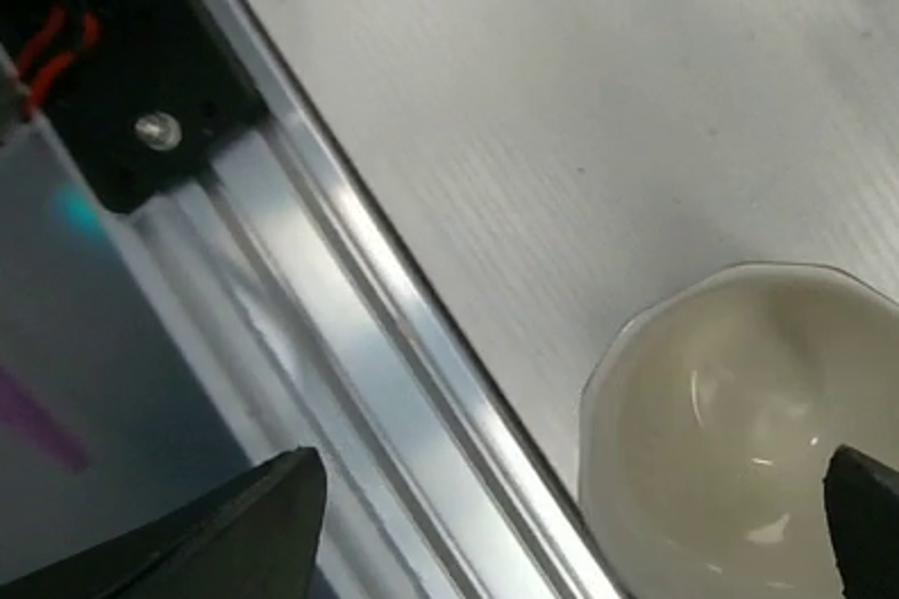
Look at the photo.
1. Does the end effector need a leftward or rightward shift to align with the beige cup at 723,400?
Right
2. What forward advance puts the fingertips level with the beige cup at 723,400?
About 88 mm
